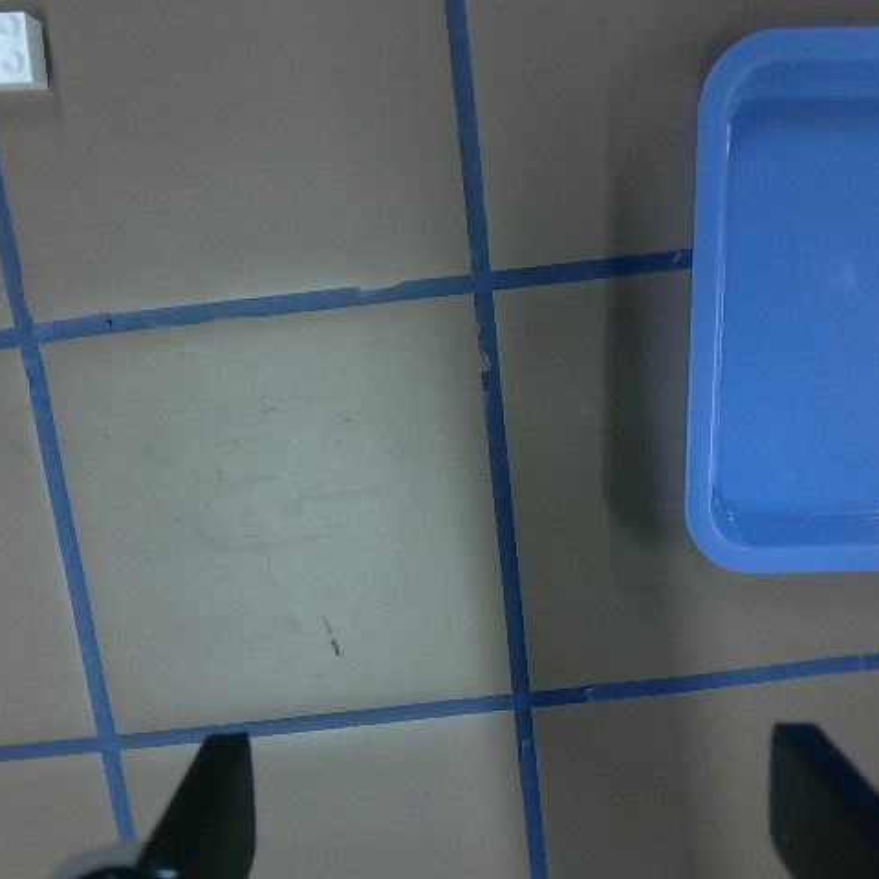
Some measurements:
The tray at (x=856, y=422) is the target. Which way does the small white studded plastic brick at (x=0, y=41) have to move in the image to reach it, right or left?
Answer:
right
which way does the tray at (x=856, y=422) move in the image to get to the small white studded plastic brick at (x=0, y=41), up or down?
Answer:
up
